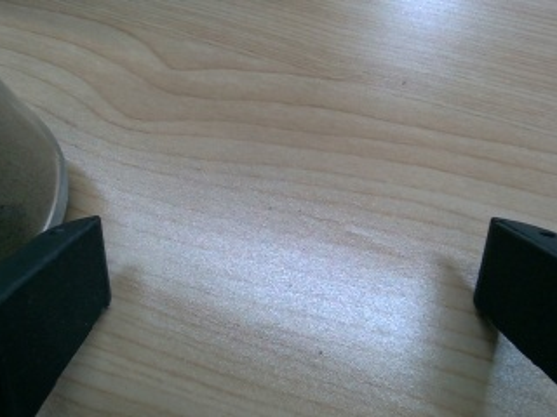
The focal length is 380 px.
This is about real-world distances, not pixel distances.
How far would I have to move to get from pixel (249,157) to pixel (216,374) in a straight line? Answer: 0.074 metres
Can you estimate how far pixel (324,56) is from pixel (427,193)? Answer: 0.074 metres
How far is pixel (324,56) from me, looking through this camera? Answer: 0.163 metres
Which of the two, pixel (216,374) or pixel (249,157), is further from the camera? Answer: pixel (249,157)
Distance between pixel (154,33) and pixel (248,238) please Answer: 0.109 metres
